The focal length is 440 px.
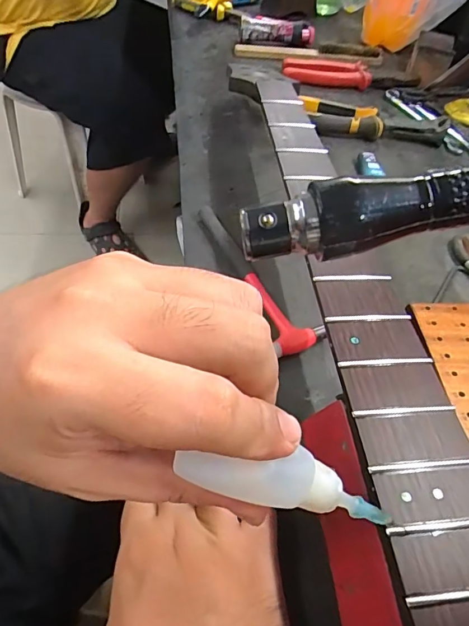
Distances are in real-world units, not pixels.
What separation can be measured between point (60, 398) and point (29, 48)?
1.229 metres

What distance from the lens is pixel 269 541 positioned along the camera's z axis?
0.235 metres

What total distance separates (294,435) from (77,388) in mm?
79

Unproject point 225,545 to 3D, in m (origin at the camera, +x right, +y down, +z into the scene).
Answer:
(-0.005, 0.120, 0.226)

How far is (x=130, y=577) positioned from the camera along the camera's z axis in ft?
0.713

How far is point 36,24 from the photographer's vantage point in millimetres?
1069

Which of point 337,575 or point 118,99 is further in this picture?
point 118,99

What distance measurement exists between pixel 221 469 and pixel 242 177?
39.4 centimetres

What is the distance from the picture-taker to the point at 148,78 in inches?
46.32

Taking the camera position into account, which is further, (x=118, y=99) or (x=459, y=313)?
(x=118, y=99)

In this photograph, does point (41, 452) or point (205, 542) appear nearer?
point (41, 452)

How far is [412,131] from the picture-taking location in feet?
1.815

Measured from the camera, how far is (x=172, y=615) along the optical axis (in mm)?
201

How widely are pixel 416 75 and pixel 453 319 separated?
50.3 cm

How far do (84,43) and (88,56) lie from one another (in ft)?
0.105

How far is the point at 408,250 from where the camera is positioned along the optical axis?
1.386 feet

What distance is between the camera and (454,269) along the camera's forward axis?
1.367 ft

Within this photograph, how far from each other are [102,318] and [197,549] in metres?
0.150

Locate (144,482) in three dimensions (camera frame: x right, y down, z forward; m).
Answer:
(-0.032, 0.061, 0.158)

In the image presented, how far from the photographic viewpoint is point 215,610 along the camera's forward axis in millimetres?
204

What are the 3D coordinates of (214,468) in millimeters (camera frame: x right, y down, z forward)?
(-7, 52, 148)

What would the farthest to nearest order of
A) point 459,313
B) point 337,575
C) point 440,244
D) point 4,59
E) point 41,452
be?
point 4,59 > point 440,244 > point 459,313 > point 337,575 > point 41,452

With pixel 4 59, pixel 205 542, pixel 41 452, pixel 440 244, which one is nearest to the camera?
pixel 41 452
